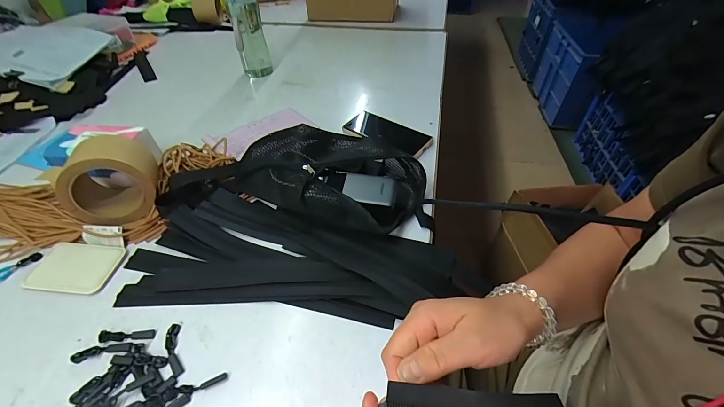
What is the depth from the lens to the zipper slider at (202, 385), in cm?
31.4
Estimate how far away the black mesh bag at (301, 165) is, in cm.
48.9
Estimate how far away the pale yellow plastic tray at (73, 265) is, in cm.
40.8
